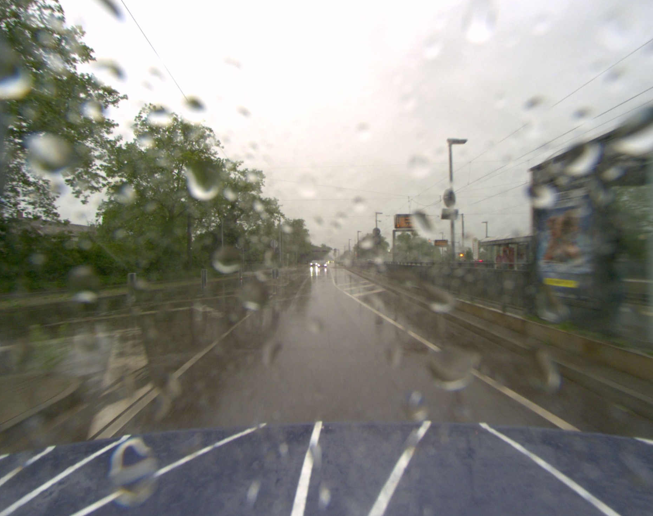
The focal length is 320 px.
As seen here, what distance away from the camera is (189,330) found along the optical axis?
8052mm

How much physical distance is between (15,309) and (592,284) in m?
17.1

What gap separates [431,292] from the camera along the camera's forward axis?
1103cm

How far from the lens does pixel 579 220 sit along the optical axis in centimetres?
453

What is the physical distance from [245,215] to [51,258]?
27138mm

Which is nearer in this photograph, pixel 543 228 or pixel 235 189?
pixel 543 228

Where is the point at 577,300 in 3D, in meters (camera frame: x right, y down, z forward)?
(3.47, 0.60, 4.54)

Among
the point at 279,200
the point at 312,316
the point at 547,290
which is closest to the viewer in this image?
the point at 547,290

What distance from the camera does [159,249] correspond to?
2820 cm

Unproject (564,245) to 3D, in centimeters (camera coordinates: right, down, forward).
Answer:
(351, -18, 484)

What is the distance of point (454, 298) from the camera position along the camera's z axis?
9.42 metres

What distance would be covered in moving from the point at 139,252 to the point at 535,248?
27437 millimetres

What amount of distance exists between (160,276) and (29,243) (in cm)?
975

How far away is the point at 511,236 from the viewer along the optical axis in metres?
24.5

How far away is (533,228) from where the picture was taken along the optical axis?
17.3 feet

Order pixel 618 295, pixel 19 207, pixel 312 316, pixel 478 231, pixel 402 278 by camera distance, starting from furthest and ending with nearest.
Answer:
1. pixel 478 231
2. pixel 19 207
3. pixel 402 278
4. pixel 312 316
5. pixel 618 295

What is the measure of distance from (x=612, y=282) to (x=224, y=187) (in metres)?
30.2

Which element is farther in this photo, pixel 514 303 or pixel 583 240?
pixel 514 303

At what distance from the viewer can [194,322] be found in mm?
9043

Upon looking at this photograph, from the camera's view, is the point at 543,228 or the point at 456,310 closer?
the point at 543,228

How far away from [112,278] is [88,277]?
1.41 metres

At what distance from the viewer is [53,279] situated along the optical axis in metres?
20.4

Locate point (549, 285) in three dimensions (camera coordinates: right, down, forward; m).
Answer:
(3.48, 0.44, 5.10)
